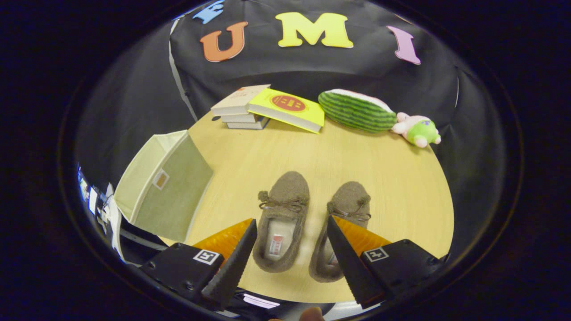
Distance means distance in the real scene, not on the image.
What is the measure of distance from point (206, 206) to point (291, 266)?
257 mm

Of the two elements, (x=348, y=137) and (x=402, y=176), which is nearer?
(x=402, y=176)

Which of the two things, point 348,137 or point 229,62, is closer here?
point 348,137

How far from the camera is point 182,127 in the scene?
0.794 meters

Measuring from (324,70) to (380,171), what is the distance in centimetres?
58.3

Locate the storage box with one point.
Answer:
[165,187]

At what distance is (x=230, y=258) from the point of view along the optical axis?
0.069 meters

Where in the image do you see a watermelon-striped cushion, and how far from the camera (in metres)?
(357, 110), 0.417 metres

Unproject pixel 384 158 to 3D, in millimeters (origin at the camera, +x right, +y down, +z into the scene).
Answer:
(304, -13, 387)

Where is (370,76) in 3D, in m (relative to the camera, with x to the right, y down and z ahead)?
(0.403, -0.495, 0.502)

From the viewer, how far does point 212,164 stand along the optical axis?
0.411 meters

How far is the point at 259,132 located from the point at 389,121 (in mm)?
485

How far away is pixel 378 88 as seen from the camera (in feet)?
1.781

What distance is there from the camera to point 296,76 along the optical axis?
23.56 inches

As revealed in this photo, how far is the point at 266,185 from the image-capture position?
34.5 cm

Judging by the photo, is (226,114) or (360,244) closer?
(360,244)

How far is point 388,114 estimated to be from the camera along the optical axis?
14.81 inches

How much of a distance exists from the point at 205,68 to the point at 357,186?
1.026 metres

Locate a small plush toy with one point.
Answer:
(417, 129)

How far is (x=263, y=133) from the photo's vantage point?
51.8 centimetres
